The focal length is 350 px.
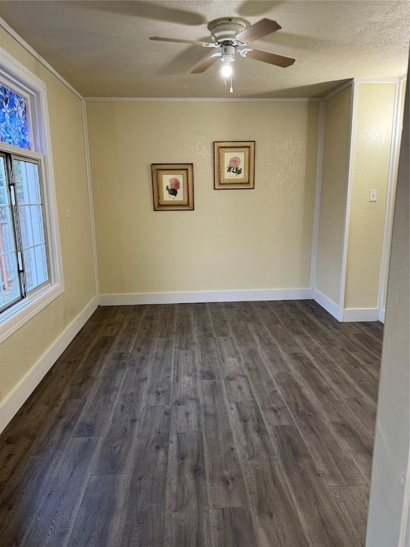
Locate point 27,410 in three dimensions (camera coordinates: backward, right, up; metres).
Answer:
(-2.36, -1.20, -0.92)

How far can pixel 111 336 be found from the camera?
362 centimetres

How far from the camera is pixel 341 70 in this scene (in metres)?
3.23

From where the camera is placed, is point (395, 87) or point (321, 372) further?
point (395, 87)

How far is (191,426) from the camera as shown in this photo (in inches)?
86.6

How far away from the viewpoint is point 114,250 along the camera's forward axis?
14.7ft

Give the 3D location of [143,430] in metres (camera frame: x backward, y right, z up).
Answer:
(-2.16, -0.38, -0.97)

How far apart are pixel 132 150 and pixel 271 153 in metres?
1.71

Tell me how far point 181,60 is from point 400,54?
1.77 meters

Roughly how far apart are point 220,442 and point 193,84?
3.32m

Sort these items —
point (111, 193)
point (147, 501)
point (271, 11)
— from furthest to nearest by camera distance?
point (111, 193), point (271, 11), point (147, 501)

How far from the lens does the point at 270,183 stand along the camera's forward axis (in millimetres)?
4414

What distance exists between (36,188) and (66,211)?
54cm

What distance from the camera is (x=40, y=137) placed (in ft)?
9.51

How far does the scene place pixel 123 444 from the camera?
2.03m

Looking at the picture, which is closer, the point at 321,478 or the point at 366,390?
the point at 321,478

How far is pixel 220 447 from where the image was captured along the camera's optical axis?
2006 mm

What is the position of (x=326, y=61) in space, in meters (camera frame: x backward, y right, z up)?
(-2.99, 1.03, 1.81)

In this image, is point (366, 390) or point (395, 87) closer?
point (366, 390)

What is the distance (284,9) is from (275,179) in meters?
2.35

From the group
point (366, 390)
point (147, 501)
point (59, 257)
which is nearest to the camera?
point (147, 501)

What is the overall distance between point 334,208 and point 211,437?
2949 mm

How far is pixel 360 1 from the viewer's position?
2.04 meters
